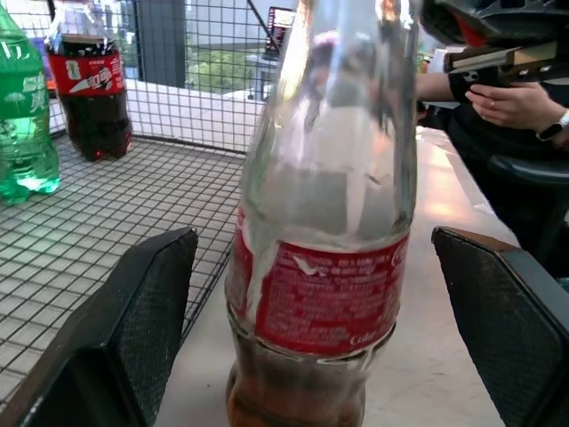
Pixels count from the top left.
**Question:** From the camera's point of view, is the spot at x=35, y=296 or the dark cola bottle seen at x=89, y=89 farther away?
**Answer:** the dark cola bottle seen at x=89, y=89

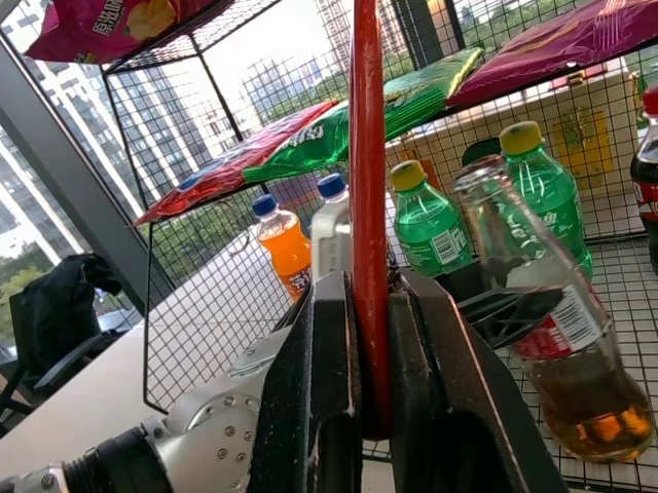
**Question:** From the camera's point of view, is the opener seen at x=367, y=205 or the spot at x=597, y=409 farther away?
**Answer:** the spot at x=597, y=409

